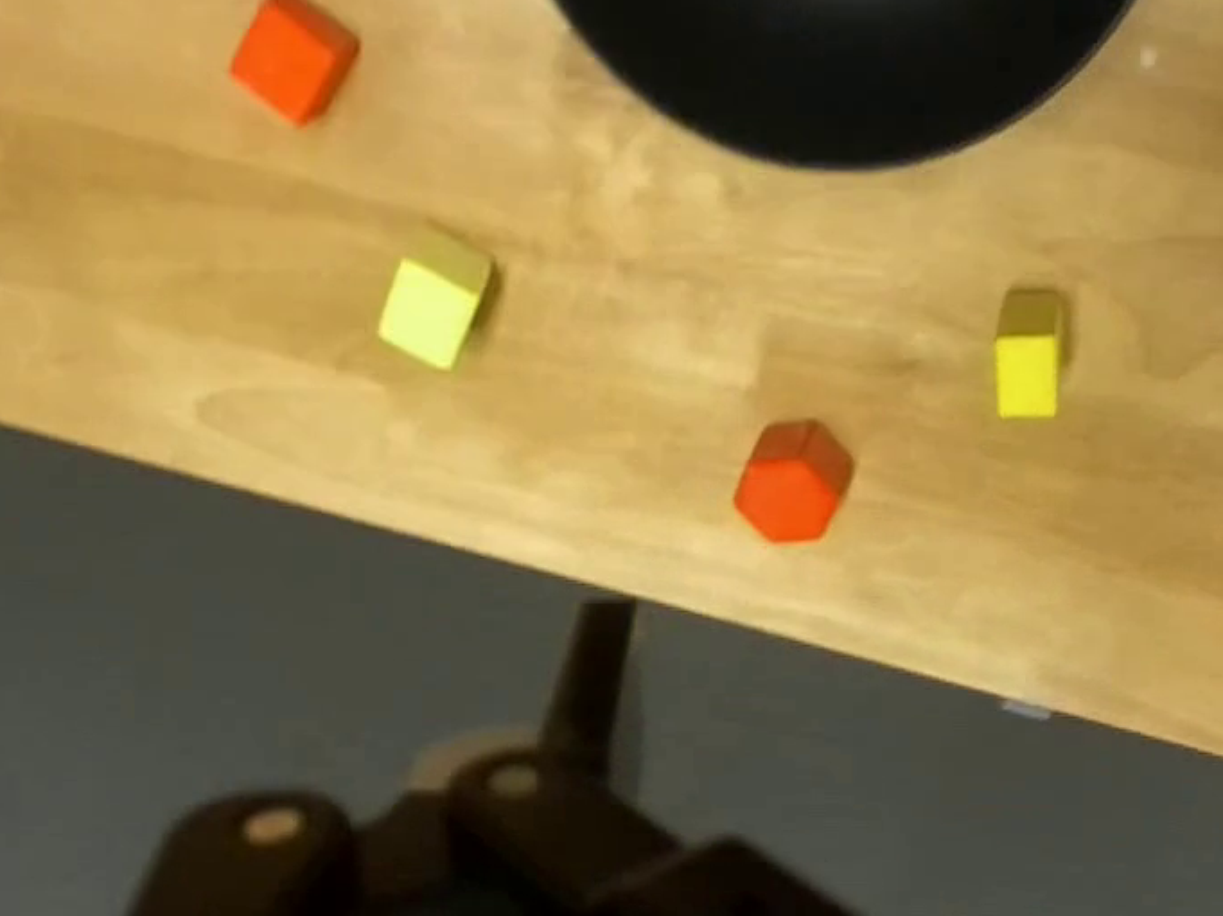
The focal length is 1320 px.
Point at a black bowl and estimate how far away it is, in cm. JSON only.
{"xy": [843, 22], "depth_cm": 39.2}
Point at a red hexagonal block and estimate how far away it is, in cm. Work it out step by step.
Pixel: (803, 466)
Edge pixels: (765, 538), (821, 426)
Size in the image = sqrt((821 - 765)^2 + (538 - 426)^2) = 125 px
Actual size ≈ 4.5 cm
Depth = focal length * actual size / size in the image = 1320 * 4.5 / 125 = 47.5 cm
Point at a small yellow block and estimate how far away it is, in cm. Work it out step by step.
Pixel: (444, 273)
Edge pixels: (408, 352), (463, 243)
Size in the image = sqrt((463 - 408)^2 + (352 - 243)^2) = 122 px
Actual size ≈ 4.3 cm
Depth = focal length * actual size / size in the image = 1320 * 4.3 / 122 = 46.5 cm
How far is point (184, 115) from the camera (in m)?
0.468
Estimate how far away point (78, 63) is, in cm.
46.5
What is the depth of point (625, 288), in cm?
46.8
